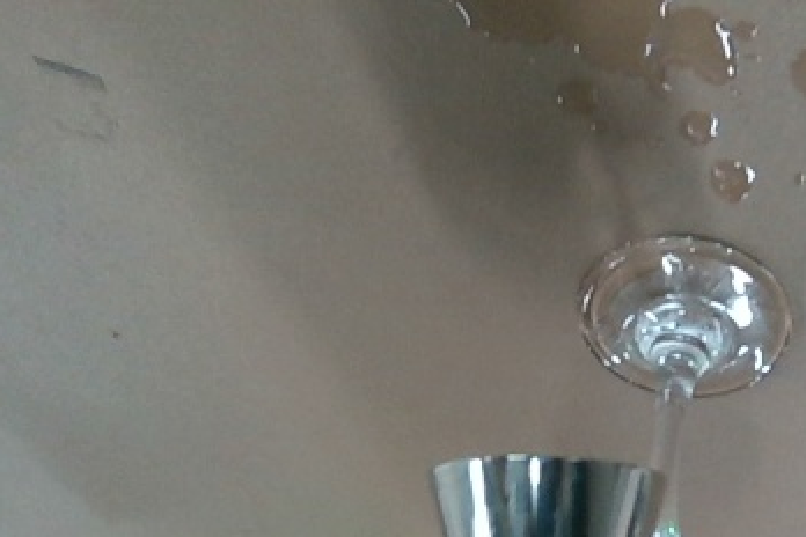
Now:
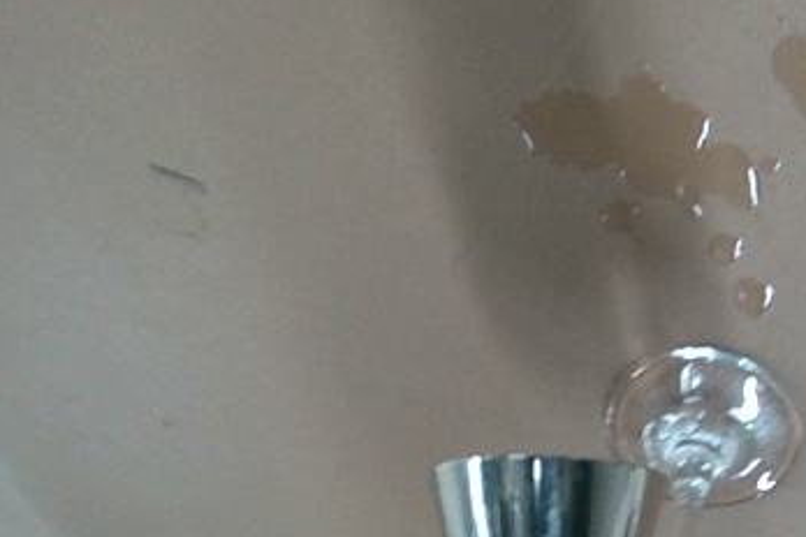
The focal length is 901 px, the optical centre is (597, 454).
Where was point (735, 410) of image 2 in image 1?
[719, 303]
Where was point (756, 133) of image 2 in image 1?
out of view
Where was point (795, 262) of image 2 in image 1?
[779, 140]
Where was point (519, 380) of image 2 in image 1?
[483, 278]
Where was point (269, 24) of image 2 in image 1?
out of view
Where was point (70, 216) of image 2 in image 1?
out of view
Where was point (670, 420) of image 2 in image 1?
[650, 315]
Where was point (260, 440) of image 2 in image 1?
[216, 348]
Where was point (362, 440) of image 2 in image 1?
[323, 344]
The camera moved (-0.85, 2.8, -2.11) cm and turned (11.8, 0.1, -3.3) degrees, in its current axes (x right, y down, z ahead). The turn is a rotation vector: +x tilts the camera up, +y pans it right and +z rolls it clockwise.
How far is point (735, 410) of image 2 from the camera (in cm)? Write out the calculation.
Same point in image 1: (719, 303)
Lens distortion: small
Without the rotation = (719, 303) rotated by (-11.8, -0.1, 3.3) degrees = (719, 497)
Shift in y = 497 − 410 = 87 px
Pixels from centre = 497 − 454 = 43 px
Depth = (focal length × move down − pixels from centre × move ahead) ÷ shift = (901 × 2.8 − 43 × (-2.11)) ÷ 87 = (2522.8 − (-90.73)) ÷ 87 = 2613.53 ÷ 87 = 30.0 cm
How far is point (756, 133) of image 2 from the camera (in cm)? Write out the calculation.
Same point in image 1: out of view, so can't triangulate
Estimated depth ≈ 24.8 cm
